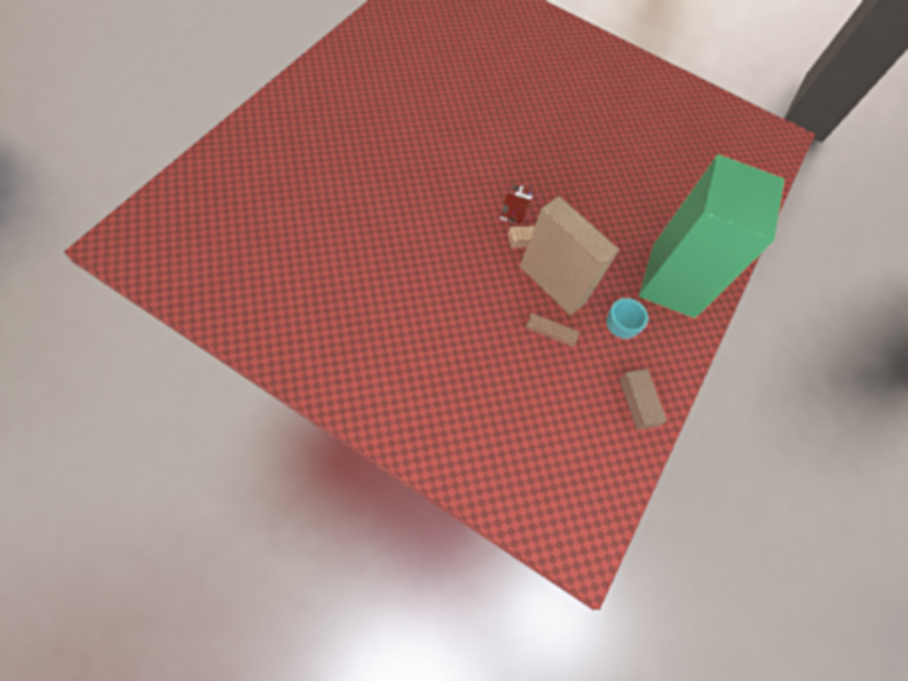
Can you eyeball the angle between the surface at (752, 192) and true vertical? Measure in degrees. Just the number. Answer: 90
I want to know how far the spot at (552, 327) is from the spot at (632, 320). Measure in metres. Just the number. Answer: 0.118
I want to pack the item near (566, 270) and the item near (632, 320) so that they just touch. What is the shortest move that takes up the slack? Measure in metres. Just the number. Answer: 0.032
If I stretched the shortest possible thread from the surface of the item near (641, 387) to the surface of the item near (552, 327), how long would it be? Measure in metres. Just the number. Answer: 0.073
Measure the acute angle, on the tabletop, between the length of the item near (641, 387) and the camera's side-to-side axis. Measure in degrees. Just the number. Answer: 78
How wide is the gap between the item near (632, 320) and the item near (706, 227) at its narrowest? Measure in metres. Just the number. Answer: 0.027
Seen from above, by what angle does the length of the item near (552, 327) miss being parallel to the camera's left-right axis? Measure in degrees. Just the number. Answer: 22
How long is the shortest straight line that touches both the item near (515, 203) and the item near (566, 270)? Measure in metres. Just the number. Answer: 0.054
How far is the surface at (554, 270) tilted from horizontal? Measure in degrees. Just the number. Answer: 90
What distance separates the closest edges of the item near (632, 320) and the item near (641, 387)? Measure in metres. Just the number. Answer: 0.054
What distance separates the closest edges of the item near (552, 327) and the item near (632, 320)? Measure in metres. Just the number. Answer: 0.046
